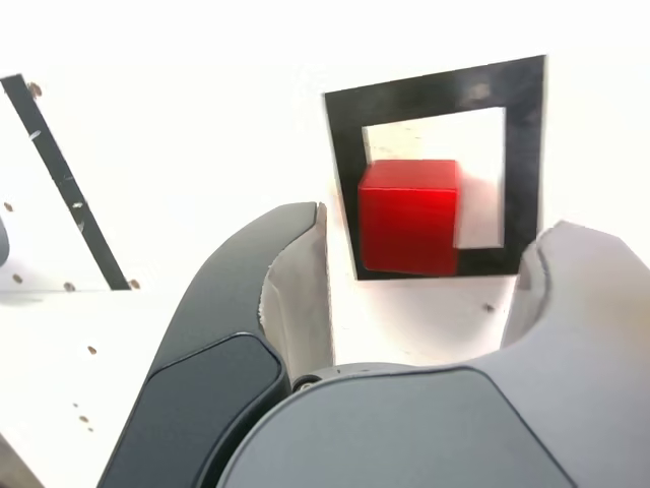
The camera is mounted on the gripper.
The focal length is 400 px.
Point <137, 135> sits 226 millimetres from the camera.
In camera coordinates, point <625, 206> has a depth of 180 millimetres.
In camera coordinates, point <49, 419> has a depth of 425 millimetres.
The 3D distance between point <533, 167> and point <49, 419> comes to 514 millimetres.
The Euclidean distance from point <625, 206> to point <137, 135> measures 253 millimetres.
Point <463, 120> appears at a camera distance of 179 millimetres.
